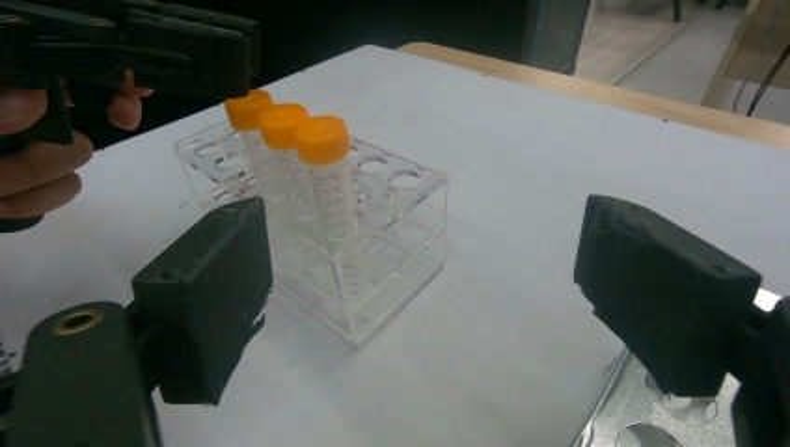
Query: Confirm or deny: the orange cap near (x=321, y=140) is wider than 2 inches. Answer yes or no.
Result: No
